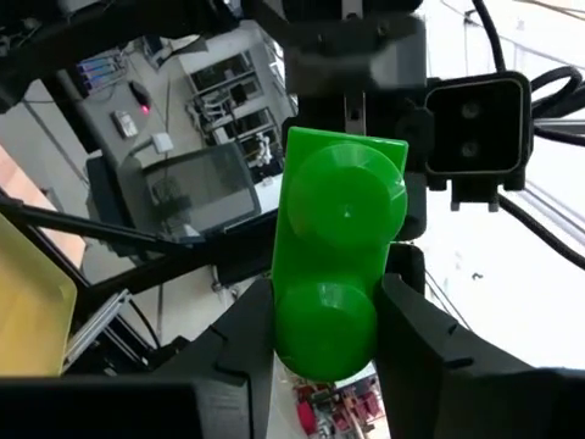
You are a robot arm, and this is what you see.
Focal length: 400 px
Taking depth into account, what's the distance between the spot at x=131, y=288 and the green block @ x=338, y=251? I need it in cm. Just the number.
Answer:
62.7
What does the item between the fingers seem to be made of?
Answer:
Probably plastic
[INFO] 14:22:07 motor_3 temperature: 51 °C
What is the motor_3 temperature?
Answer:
51 °C
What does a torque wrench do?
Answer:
It tightens a bolt or nut to a chosen torque.
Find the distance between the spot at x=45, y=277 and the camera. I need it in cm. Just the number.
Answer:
55.4
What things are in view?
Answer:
A green object with round parts, black gripper fingers, black cables, a dark frame, a yellow panel and a cluttered room behind.
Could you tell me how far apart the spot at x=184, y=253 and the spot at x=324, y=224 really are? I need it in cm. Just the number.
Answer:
57.8
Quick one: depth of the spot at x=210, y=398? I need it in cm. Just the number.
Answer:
4.3
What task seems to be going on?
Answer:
A gripper seems to be holding up or moving an object in a cluttered workspace.
